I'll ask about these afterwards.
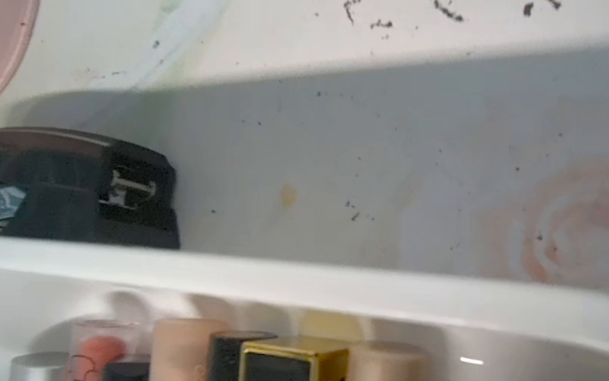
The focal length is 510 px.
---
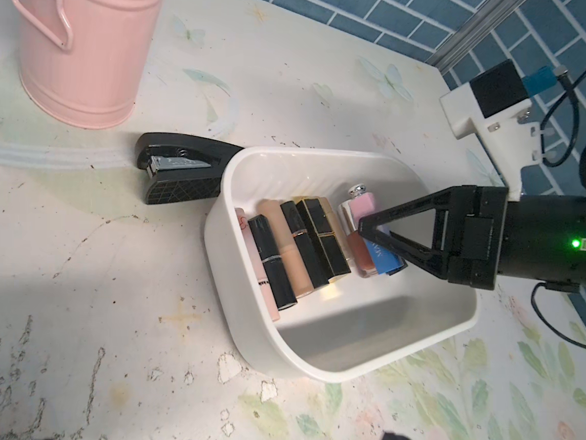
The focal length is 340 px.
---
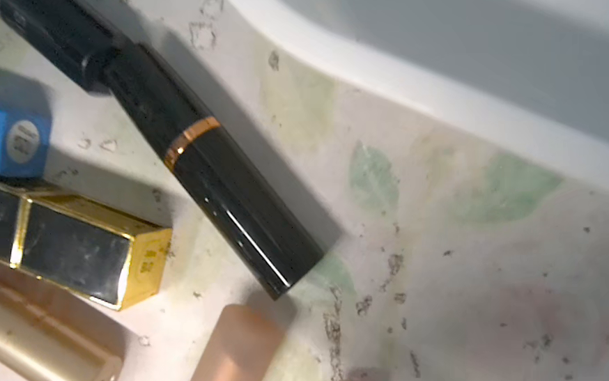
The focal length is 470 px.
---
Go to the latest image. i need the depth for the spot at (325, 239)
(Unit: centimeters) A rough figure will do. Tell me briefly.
The camera is 15 cm from the spot at (325, 239).
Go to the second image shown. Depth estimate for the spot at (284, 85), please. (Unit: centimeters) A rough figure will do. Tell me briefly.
Around 45 cm.
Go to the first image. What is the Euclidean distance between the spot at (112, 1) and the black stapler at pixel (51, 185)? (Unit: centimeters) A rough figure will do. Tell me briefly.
Looks like 8 cm.
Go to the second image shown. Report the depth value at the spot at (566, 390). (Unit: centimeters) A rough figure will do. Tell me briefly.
That's 51 cm.
